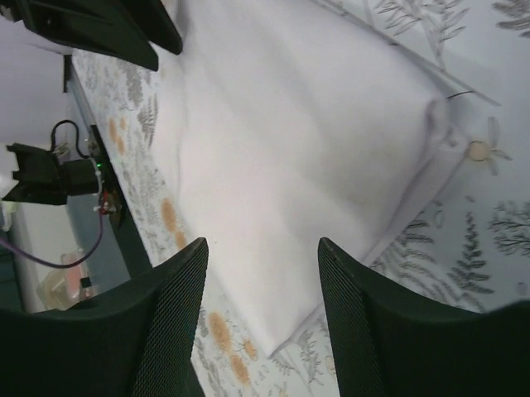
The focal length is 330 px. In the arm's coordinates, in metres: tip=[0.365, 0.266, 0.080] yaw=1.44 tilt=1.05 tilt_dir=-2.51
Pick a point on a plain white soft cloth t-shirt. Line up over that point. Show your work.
Plain white soft cloth t-shirt: at (301, 131)
Where the gripper would land: (332, 225)
Gap right in the image ≈ -0.019 m
Gap up in the image ≈ 0.051 m
Image right, in the arm's axes = (cos(yaw), sin(yaw)) = (cos(1.44), sin(1.44)) = (0.130, 0.991)
Image up, in the arm's axes = (-sin(yaw), cos(yaw)) = (-0.991, 0.130)
Move = gap right · image right + gap up · image up = -0.019 · (0.130, 0.991) + 0.051 · (-0.991, 0.130) = (-0.053, -0.012) m
Target = tip + move = (0.365, 0.266) + (-0.053, -0.012) = (0.312, 0.254) m
Length of the move = √((-0.053)² + (-0.012)²) = 0.054 m
Lined up already (within 0.02 m)? 0.054 ≥ 0.02, so no
